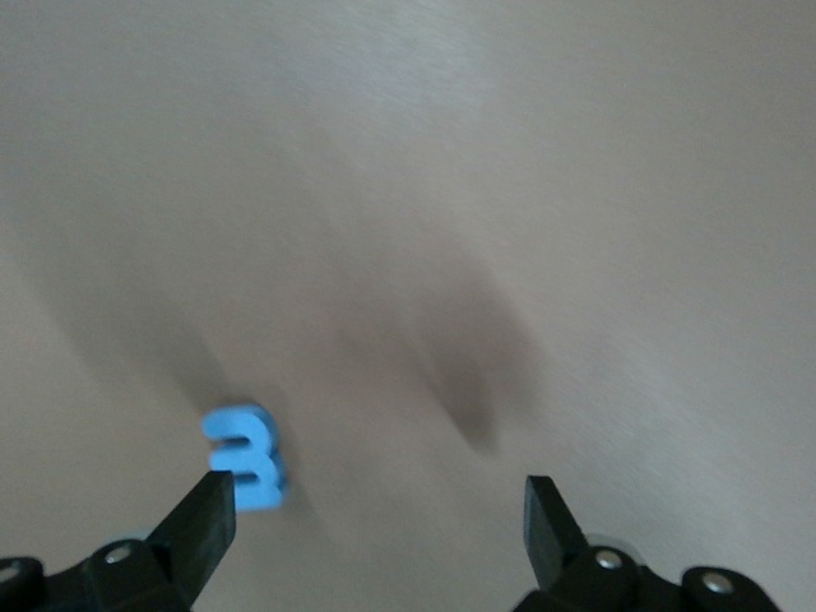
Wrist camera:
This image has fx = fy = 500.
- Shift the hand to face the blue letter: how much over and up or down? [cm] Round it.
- Aiming the tool tip at the blue letter without moving forward requires 5 cm to the left and 1 cm up.
